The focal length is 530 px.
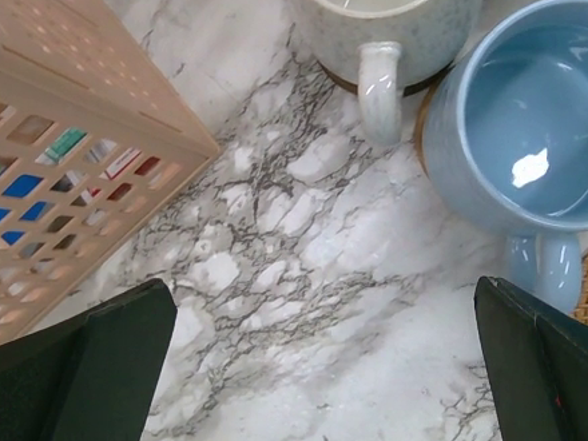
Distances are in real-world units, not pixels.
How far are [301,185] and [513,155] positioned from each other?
12.1cm

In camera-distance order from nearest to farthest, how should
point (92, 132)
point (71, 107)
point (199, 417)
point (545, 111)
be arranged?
point (71, 107) < point (92, 132) < point (545, 111) < point (199, 417)

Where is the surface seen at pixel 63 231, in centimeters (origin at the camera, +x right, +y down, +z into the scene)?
(-12.0, 0.6, 28.6)

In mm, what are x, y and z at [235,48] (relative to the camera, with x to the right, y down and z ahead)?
(-35, -106, 330)

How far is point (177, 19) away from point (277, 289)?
183 mm

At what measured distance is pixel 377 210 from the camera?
30.0cm

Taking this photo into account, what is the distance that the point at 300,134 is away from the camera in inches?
12.40

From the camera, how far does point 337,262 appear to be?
304 millimetres

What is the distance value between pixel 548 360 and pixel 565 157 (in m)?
0.20

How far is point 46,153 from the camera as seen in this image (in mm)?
233

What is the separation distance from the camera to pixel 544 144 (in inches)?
10.47

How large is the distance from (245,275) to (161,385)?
86 mm

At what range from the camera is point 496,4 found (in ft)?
0.95

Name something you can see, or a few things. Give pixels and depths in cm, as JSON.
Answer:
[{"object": "blue cup", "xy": [557, 131], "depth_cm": 26.3}]

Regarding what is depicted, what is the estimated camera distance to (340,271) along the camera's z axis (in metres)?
0.30

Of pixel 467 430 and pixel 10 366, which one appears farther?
pixel 467 430

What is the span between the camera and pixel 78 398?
0.10m

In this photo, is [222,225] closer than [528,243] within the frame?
No
